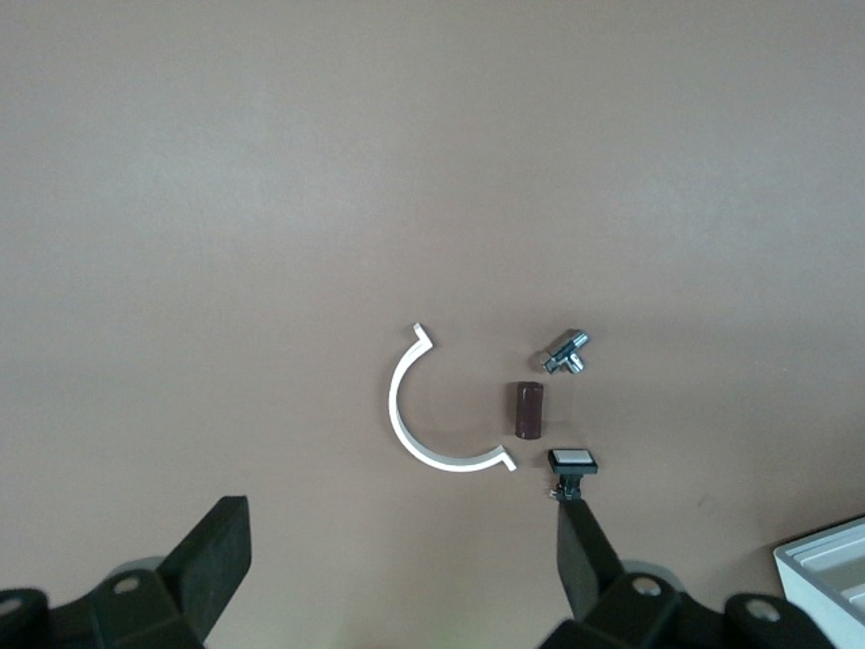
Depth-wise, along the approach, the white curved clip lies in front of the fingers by 42.4 centimeters.
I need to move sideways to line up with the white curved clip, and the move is 3.8 centimeters to the right.
